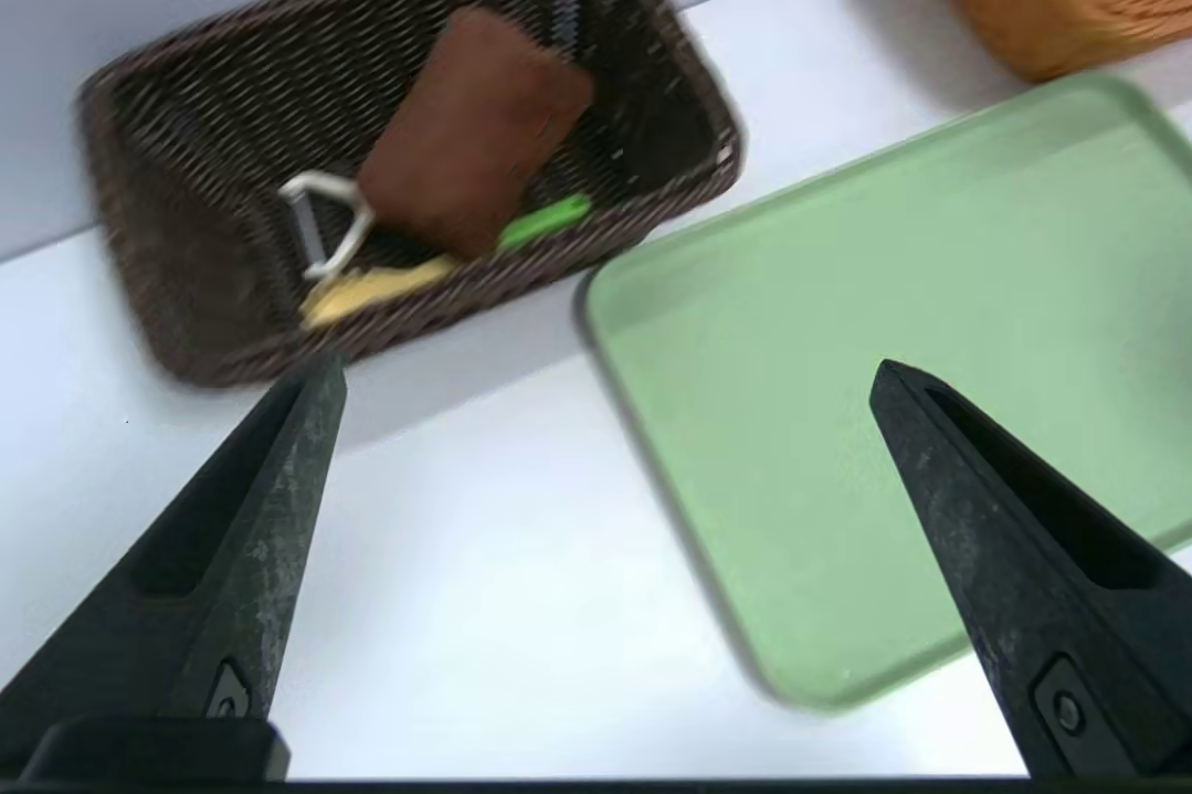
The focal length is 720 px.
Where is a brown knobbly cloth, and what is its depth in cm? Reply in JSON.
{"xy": [495, 102], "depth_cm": 37.2}
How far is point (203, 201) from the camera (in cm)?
41.3
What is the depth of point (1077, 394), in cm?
39.0
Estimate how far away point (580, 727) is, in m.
0.349
